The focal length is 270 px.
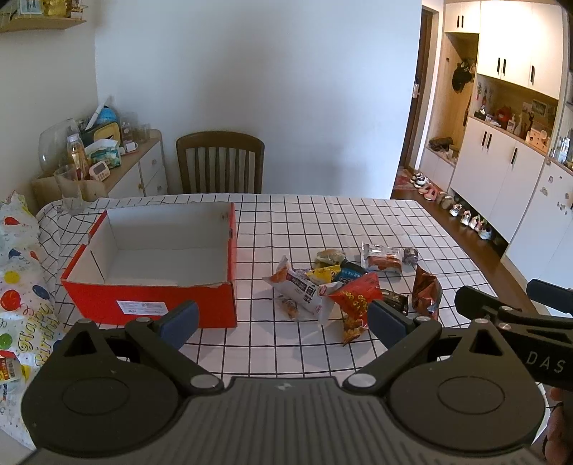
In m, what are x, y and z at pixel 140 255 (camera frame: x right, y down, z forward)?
(-0.290, 0.034, 0.490)

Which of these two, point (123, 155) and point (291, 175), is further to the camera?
point (291, 175)

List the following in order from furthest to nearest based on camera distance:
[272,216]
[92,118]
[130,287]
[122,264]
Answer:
1. [92,118]
2. [272,216]
3. [122,264]
4. [130,287]

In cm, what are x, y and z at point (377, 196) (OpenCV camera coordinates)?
(53.4, -24.2, 145.6)

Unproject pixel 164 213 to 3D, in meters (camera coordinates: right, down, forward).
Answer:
(-0.224, -0.048, 0.472)

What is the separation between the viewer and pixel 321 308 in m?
0.39

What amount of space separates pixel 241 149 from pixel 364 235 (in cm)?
76.5

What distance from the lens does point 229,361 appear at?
0.34 meters

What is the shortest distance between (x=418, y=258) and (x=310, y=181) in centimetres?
92.9

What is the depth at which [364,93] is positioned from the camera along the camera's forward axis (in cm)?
110.1

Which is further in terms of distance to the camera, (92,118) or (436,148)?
(436,148)

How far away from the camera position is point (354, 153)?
1.29 meters

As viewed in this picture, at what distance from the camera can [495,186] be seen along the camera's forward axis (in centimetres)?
168.2

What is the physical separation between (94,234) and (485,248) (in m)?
2.50

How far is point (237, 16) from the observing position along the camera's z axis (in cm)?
84.1

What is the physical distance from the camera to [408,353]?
6.9 centimetres

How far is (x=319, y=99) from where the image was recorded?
3.654 ft

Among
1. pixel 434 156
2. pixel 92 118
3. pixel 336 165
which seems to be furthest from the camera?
pixel 434 156

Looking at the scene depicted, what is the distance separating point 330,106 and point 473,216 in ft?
6.05

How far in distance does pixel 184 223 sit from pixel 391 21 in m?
1.26

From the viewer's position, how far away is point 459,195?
2.21 meters

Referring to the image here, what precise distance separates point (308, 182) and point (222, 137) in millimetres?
497

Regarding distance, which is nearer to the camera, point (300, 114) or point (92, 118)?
point (92, 118)
